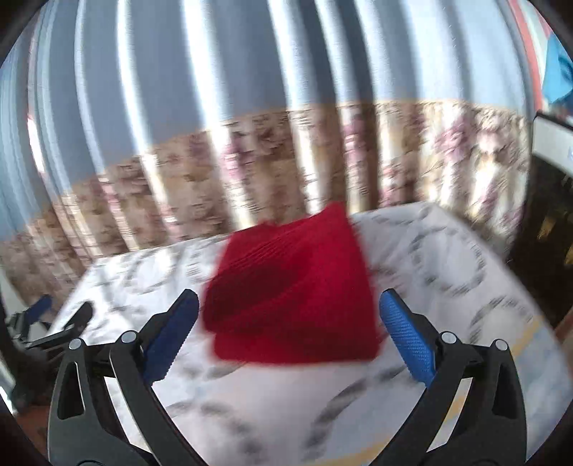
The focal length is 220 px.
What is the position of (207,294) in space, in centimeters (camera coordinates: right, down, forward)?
(-8.7, 7.0, 22.3)

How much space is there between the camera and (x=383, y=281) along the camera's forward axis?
0.312 metres

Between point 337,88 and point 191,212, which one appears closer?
point 337,88

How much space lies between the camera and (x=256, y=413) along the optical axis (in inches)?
7.11

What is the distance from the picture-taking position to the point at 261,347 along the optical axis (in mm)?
212

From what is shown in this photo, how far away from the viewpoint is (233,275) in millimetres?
255

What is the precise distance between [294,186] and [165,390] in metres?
0.624

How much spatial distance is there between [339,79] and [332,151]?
0.188 metres

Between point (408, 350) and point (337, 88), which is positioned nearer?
point (408, 350)

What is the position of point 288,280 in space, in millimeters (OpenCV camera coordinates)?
(3, 62, 267)

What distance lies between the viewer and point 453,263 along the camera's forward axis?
29.6cm

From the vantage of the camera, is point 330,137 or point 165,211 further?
point 165,211

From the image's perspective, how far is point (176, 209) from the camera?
0.586 m

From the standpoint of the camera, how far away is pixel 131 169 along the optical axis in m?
0.588

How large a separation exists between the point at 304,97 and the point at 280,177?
27.2 centimetres

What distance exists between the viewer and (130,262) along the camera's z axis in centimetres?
47.9

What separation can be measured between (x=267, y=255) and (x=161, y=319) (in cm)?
21.7
